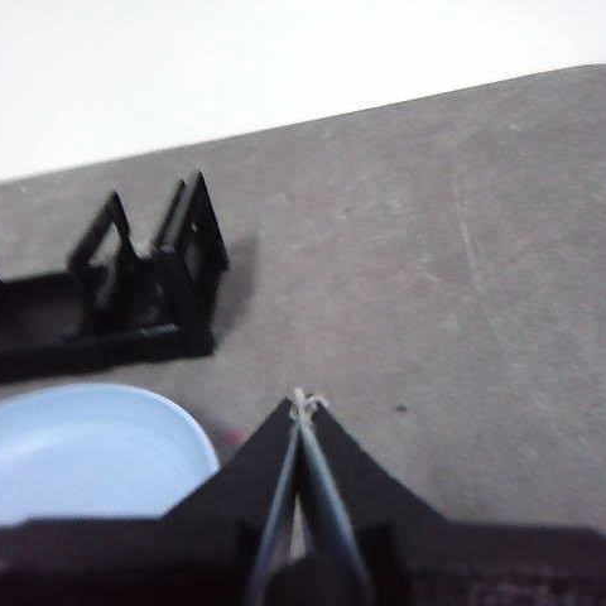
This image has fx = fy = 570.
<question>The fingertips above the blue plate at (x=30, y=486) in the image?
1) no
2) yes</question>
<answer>2</answer>
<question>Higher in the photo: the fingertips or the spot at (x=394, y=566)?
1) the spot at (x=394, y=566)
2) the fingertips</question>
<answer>2</answer>
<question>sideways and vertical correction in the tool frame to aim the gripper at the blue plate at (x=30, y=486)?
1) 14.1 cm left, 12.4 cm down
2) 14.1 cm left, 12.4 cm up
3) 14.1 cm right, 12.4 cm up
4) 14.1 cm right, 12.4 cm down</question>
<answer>1</answer>
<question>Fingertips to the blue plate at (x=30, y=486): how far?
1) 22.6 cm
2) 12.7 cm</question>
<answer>1</answer>
